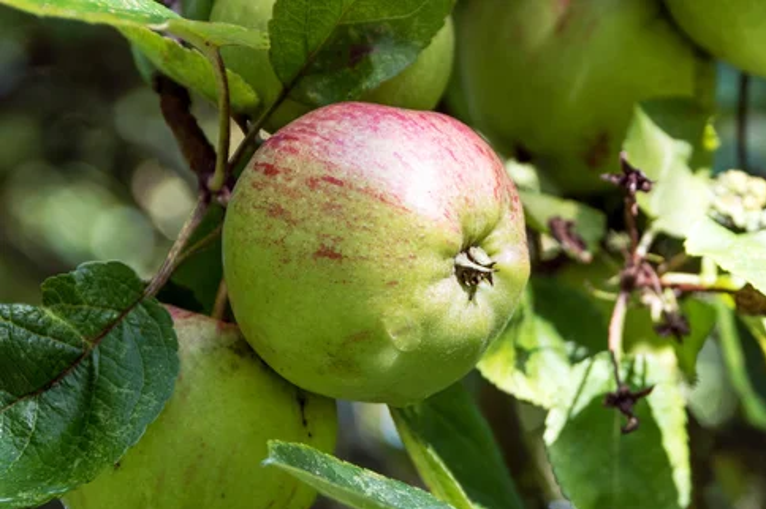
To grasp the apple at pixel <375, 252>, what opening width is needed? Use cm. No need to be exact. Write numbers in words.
Seven centimetres.

